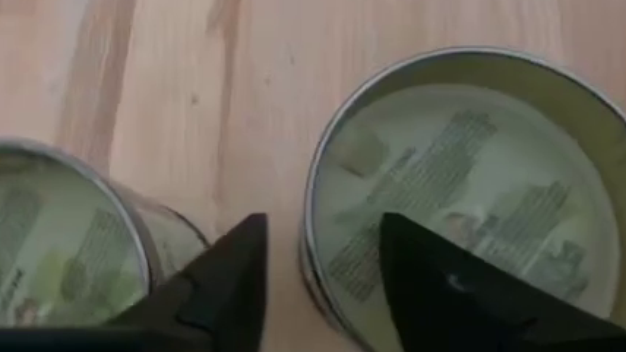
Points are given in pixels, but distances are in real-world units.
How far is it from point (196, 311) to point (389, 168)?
7.8 cm

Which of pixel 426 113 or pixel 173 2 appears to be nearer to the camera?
pixel 426 113

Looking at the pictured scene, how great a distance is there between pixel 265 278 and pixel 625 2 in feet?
0.709

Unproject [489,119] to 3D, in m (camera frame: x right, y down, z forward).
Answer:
(0.047, -0.015, 0.130)

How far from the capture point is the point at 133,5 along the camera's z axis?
209 millimetres

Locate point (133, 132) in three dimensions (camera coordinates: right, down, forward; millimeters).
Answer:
(-79, -19, 202)

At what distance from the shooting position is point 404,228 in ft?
0.321

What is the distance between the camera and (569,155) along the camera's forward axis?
12.8cm

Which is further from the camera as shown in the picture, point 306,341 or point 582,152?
point 306,341

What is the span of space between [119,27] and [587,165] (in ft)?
0.624

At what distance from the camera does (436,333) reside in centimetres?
8.0

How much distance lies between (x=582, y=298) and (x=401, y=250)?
0.053 m

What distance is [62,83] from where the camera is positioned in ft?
0.665

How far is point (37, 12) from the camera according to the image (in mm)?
206

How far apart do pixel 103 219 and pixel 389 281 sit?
0.222ft

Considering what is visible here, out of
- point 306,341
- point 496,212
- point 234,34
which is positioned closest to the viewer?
point 496,212

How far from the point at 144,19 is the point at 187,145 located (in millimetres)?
63

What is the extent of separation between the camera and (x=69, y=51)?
0.205 metres

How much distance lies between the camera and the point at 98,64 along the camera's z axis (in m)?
0.205

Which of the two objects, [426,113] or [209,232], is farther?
[209,232]

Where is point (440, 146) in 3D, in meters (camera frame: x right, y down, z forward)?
(0.034, -0.008, 0.130)

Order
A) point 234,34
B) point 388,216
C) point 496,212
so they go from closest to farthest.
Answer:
point 388,216 < point 496,212 < point 234,34

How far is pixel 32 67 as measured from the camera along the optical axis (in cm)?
20.2
